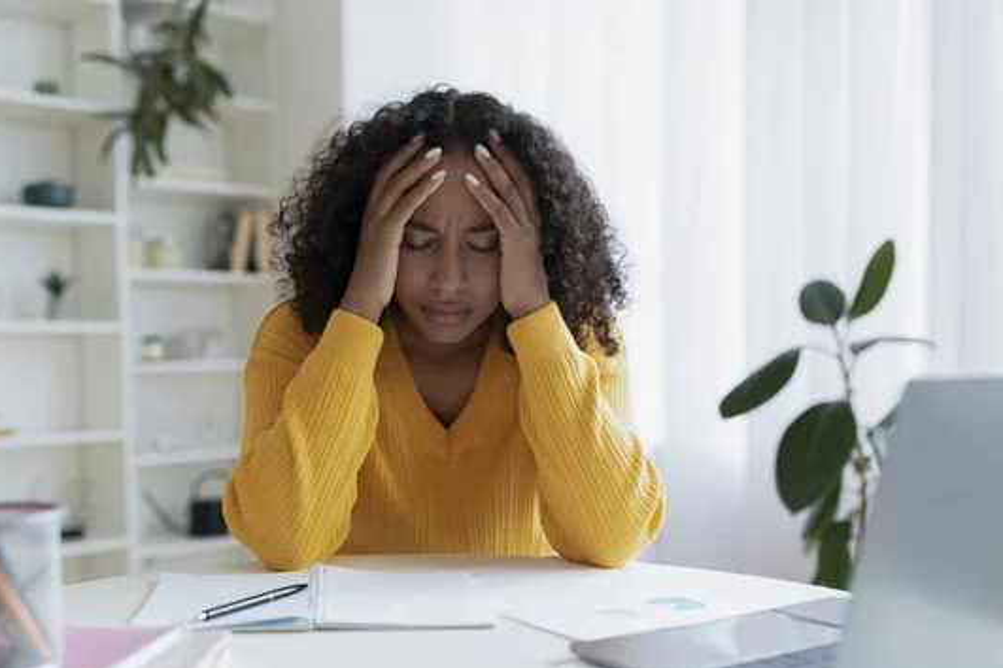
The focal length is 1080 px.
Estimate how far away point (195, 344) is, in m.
3.47
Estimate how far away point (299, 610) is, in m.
1.06
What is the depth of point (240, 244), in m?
3.47
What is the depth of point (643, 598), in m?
1.10
